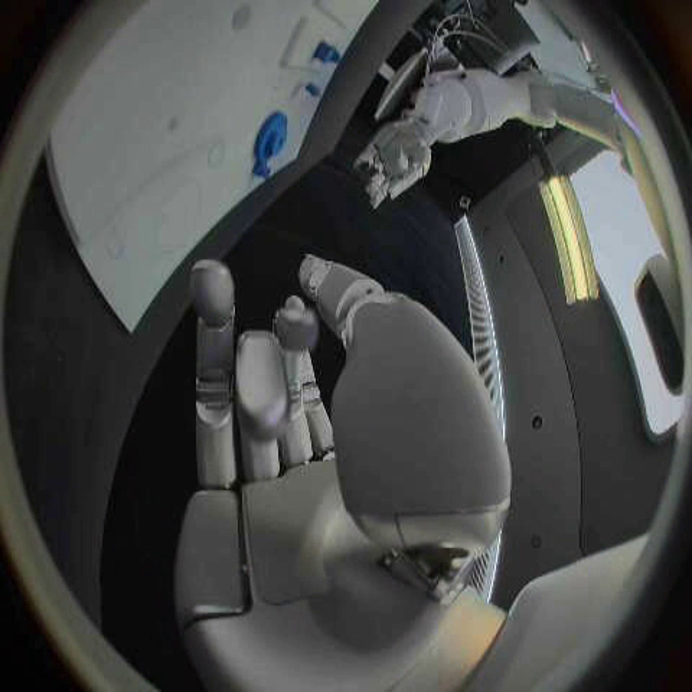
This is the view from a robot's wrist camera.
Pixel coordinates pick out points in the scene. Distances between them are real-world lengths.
### Find the distance between the spot at pixel [221, 149] and the spot at pixel [203, 162].
25 mm

### How far is the spot at pixel [221, 149] from where the picture was taken?
140 mm

### distance from camera to the spot at pixel [198, 160]?
120 mm

### Say the depth of the spot at pixel [203, 162].
128 mm

